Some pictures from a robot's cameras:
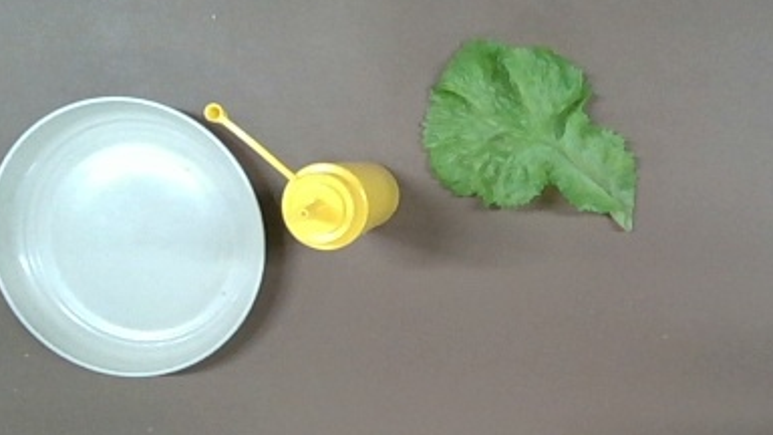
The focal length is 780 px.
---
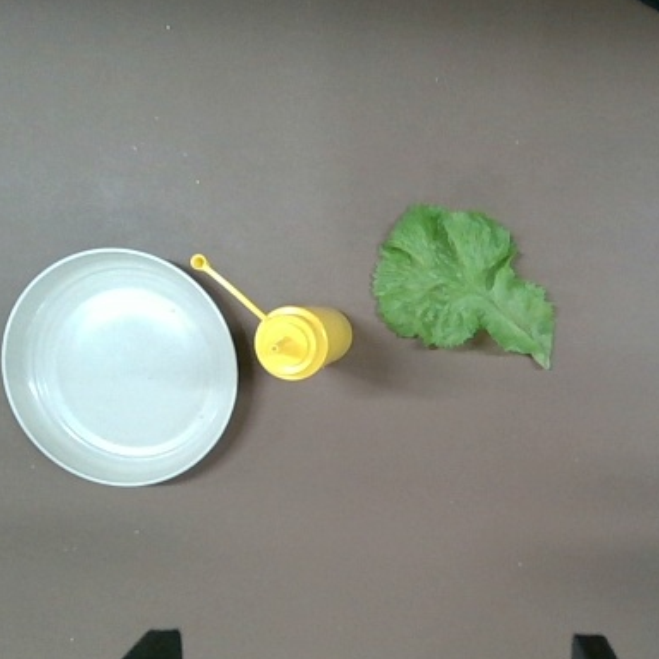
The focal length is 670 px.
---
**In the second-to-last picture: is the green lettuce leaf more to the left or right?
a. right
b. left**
a

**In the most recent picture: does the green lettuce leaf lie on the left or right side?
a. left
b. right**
b

